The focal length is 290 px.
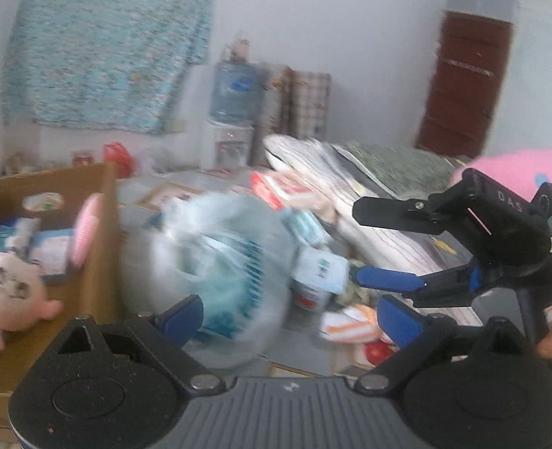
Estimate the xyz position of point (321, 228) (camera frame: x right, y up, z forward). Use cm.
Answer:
(6.1, -0.6, 38.3)

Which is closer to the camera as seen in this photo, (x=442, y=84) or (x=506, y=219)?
(x=506, y=219)

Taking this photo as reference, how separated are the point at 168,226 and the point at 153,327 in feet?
0.799

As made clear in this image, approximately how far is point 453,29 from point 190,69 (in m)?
2.466

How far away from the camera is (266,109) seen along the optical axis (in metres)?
1.791

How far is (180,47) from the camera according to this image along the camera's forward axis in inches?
58.54

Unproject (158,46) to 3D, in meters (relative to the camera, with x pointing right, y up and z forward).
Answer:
(-0.742, 1.096, 1.423)

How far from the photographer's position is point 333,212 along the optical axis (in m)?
0.542

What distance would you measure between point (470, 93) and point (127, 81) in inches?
109.17

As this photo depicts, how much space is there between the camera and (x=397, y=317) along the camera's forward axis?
10.9 centimetres

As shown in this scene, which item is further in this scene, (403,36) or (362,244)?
(403,36)

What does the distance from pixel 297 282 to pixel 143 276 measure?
0.579ft

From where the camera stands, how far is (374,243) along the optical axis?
46.6 centimetres

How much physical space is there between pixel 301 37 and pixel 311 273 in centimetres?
197.6

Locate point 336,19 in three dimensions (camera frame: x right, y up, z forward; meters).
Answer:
(0.434, 1.558, 1.740)

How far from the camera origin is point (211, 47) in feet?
5.142

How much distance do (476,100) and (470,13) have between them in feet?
3.079

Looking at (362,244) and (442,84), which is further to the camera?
(442,84)

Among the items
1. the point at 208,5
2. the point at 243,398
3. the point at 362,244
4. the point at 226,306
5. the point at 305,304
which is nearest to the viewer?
the point at 243,398

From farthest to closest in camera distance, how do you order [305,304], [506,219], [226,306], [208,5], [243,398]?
[208,5], [305,304], [226,306], [506,219], [243,398]

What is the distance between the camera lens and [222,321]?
25.9 cm

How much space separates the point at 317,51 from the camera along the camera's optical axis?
6.010 feet

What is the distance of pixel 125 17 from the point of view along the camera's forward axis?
122.4 cm
